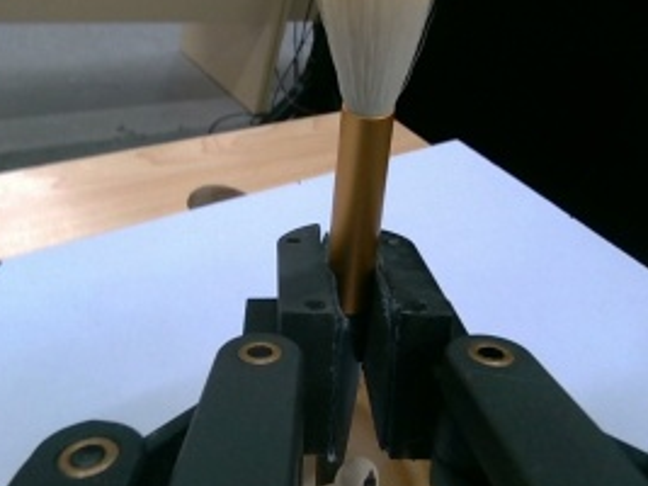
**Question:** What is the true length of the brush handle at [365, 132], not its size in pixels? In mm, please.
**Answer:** Approx. 35 mm

